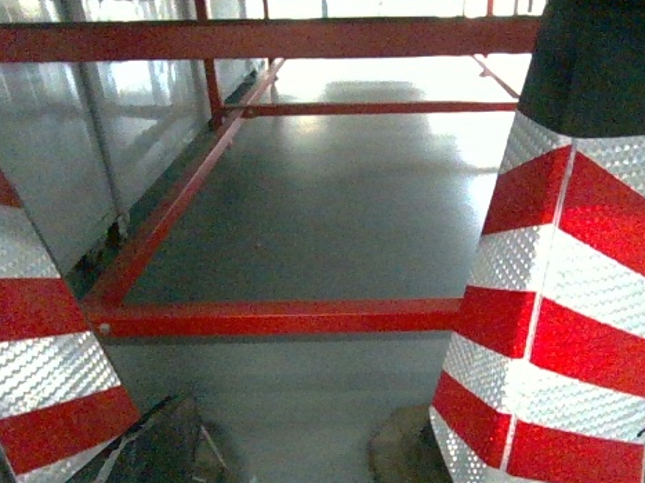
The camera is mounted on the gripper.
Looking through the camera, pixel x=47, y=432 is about 507 millimeters away.
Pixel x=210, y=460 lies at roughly 744 millimeters from the camera.
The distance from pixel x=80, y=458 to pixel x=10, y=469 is 63 millimeters.
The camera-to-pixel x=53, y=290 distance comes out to 492 millimeters.
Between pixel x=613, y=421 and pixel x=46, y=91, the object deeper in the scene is pixel x=46, y=91.
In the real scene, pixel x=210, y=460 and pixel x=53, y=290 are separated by 364 millimeters, point to point.
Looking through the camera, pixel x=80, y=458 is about 536 millimeters away.
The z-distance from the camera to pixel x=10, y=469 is 485 millimeters.
